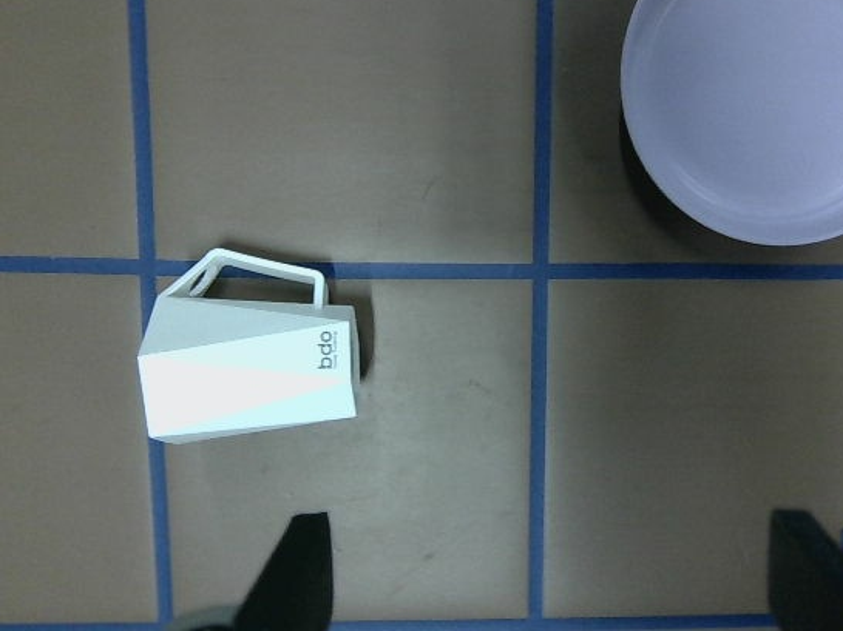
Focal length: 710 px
gripper lateral delta to the plate at (791, 51) (centimetres; use signs: + is right) = 16.5
Up/down to aim the jaws at the plate at (791, 51) (camera frame) = up
the plate at (791, 51) forward distance from tips along the approach axis (centimetres) = 29.0
